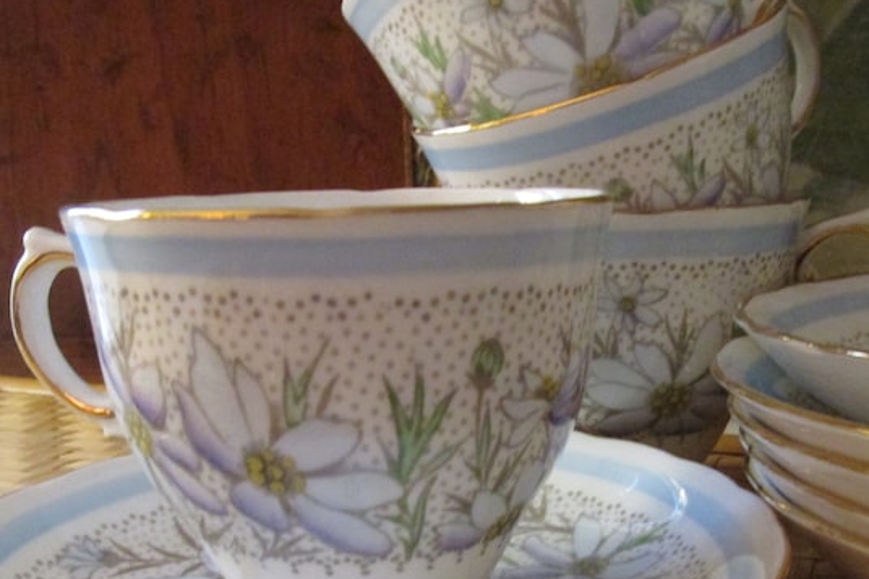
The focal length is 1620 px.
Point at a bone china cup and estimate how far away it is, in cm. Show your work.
Position in the image: (338, 394)
Edge pixels: (26, 253), (537, 487)
Size in pixels = sqrt((537 - 26)^2 + (487 - 253)^2) = 562 px
Physical size: about 8.6 cm
Depth = focal length * physical size / size in pixels = 1620 * 8.6 / 562 = 24.8 cm
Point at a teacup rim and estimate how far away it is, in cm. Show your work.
Position in the image: (600, 91)
Edge pixels: (419, 140), (795, 7)
Size in pixels = sqrt((795 - 419)^2 + (140 - 7)^2) = 399 px
Physical size: about 8.5 cm
Depth = focal length * physical size / size in pixels = 1620 * 8.5 / 399 = 34.5 cm
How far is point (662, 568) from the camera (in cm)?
29.5
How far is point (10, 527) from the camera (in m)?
0.301
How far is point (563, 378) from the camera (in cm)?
26.4
